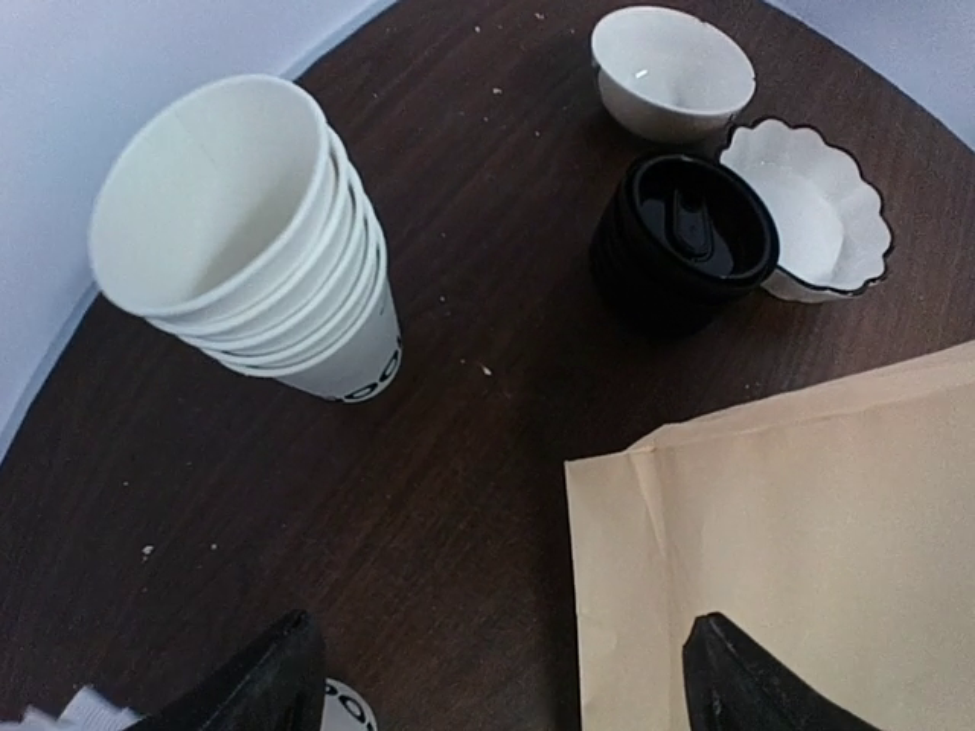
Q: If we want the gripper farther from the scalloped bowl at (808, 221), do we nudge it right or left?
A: left
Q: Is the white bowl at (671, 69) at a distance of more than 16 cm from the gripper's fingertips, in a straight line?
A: yes
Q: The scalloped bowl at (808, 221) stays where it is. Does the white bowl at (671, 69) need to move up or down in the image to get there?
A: down
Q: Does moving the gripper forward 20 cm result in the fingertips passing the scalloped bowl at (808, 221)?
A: no
